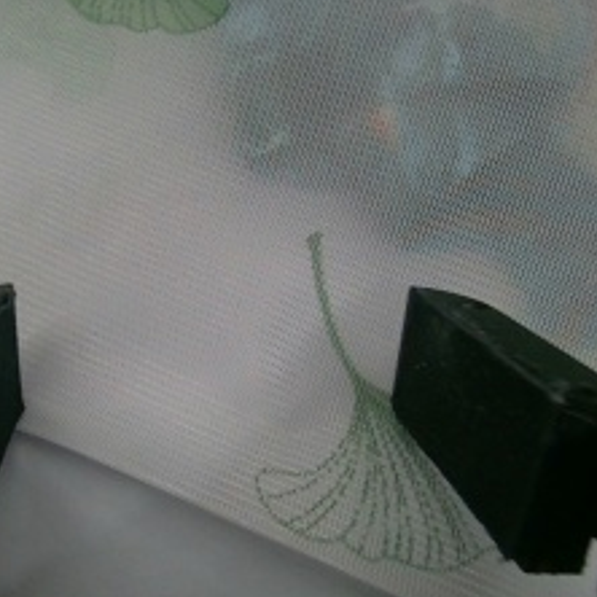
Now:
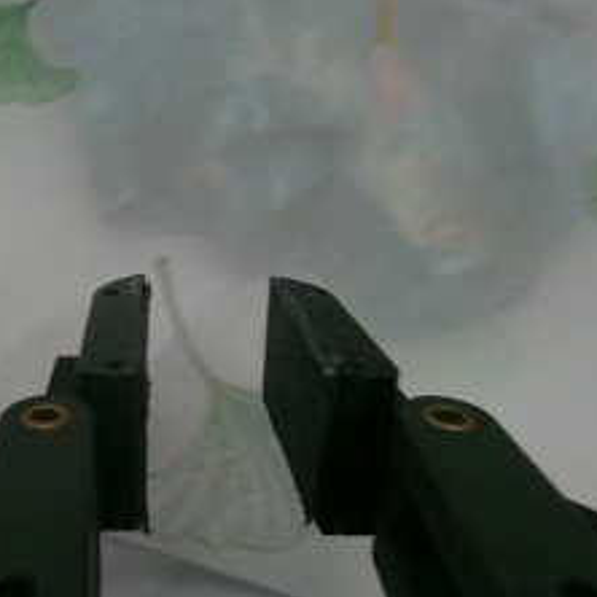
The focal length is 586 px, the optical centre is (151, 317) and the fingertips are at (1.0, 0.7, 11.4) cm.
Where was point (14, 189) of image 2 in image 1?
[145, 123]
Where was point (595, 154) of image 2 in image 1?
out of view
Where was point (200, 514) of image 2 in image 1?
[355, 522]
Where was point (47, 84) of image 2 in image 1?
[195, 9]
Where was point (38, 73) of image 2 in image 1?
out of view
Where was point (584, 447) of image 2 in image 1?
out of view
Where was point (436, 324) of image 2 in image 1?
out of view
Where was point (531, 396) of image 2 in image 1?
out of view
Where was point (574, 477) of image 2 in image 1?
out of view
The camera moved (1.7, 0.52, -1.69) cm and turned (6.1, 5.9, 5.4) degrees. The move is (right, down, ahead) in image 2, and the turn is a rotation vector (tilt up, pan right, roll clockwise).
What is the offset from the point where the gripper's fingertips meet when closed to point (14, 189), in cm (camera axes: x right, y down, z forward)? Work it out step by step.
In image 1: (145, 123)
Lens distortion: small
With the camera's turn undone = (145, 123) rotated by (-6.1, -5.9, -5.4) degrees = (70, 193)
Parallax in x = 70 - 14 = 56 px
Pixels from centre = 70 - 151 = -81 px
Depth = (focal length × move right - pixels from centre × move ahead) / parallax = (586 × 1.7 - (-81) × (-1.69)) / 56 = (996.2 - 136.89) / 56 = 859.31 / 56 = 15.3 cm
Right of the camera = (x - centre x) × depth / focal length = (14 - 151) × 15.3 / 586 = -3.6 cm
Down from the camera = (y - centre y) × depth / focal length = (189 - 317) × 15.3 / 586 = -3.3 cm
Offset = (right, down, depth) - fingertips = (-3.6, -3.3, 15.3) - (1.0, 0.7, 11.4) = (-4.6, -4.0, 3.9) cm
If I closed now, would that point be between the fingertips? no
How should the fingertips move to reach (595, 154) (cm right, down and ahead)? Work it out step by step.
In image 1: out of view, so can't triangulate
Depth by eye ≈ 17.5 cm
Right of the camera = (x - centre x) × depth / focal length = (595 - 151) × 17.5 / 586 = 13.3 cm
Down from the camera = (y - centre y) × depth / focal length = (154 - 317) × 17.5 / 586 = -4.9 cm
Offset = (right, down, depth) - fingertips = (13.3, -4.9, 17.5) - (1.0, 0.7, 11.4) = (12.3, -5.6, 6.1) cm
If I closed now, would that point be between the fingertips? no
